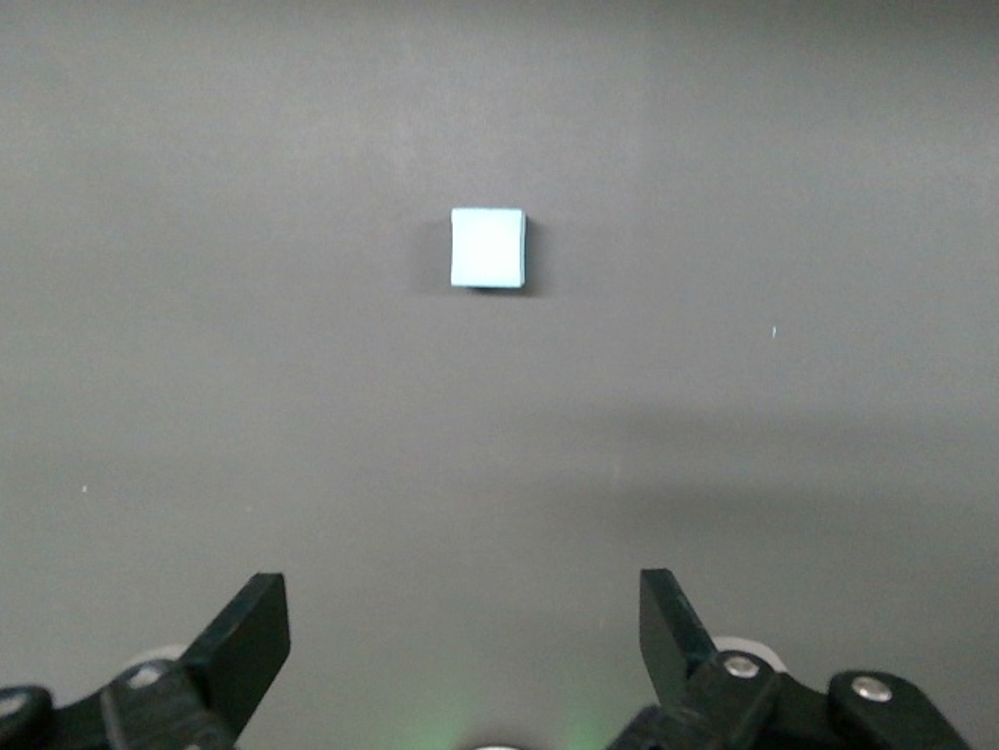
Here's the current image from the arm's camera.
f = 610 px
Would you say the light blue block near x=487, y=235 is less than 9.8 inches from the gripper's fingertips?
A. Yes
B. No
B

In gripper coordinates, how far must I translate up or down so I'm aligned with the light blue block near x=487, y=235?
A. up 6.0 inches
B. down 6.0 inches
A

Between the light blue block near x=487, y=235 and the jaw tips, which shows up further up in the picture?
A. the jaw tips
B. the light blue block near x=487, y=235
B

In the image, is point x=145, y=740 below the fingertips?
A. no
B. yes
B

